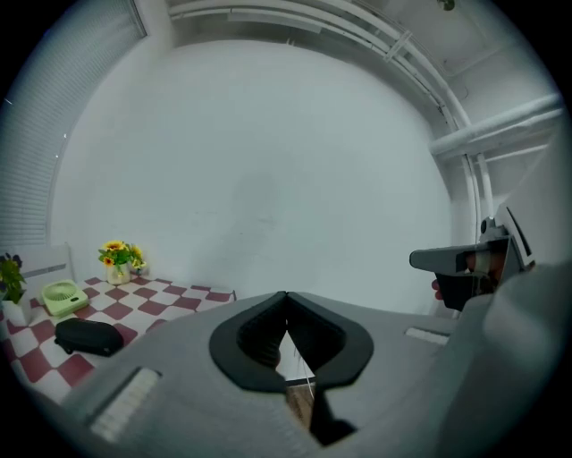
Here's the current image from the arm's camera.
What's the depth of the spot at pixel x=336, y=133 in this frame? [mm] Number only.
628
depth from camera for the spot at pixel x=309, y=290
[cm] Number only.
58.7
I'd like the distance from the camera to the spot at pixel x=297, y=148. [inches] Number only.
22.9
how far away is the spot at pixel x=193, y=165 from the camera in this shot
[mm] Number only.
489
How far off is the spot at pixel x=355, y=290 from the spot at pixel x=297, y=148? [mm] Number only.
786
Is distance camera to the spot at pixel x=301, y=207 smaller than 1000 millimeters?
yes
